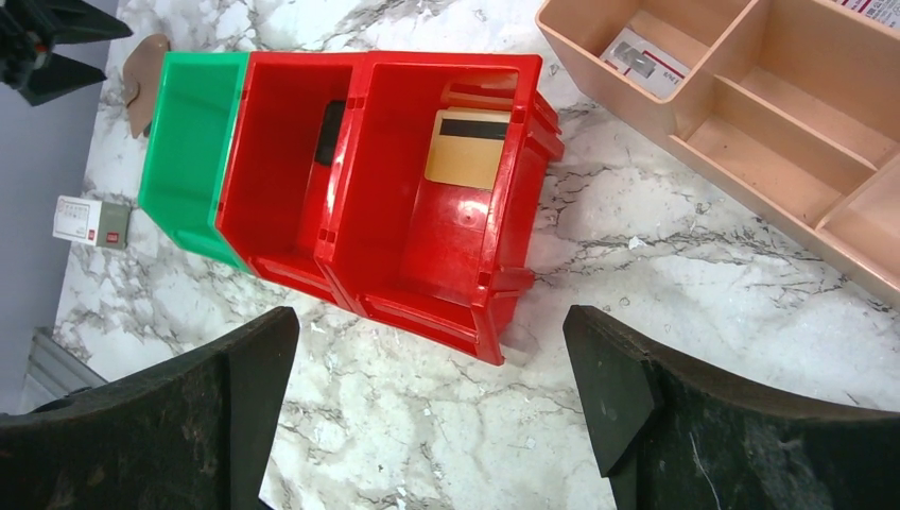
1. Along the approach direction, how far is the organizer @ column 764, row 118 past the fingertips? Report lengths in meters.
0.107 meters.
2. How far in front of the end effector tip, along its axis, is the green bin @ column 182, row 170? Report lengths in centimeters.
26.5 centimeters.
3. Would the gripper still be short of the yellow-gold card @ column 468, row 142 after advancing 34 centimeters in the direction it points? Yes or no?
No.
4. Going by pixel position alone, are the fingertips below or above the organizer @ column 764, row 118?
Below.
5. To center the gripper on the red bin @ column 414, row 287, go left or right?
Left.
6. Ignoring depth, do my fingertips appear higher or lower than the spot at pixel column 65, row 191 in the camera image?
Lower.
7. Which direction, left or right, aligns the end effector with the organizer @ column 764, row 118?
Right.
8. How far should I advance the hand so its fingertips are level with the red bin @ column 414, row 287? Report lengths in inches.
5.2 inches.
